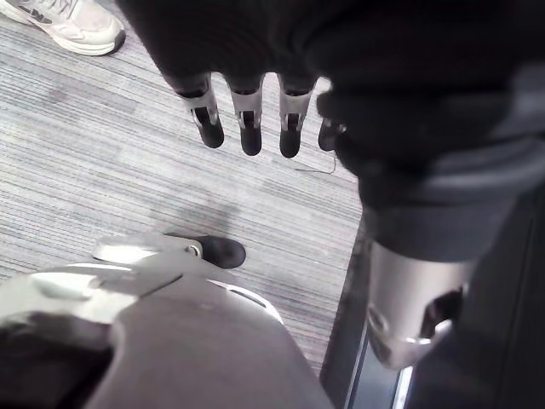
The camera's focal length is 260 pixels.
Straight-line distance, the floor @ (x=103, y=169) to point (x=28, y=282)? [m]
0.483 m.

Straight-line distance, point (x=377, y=21) to point (x=395, y=325)? [m]
0.086 m.

Straight-line distance, point (x=227, y=216) to point (x=37, y=107)? [m]
0.435 m.

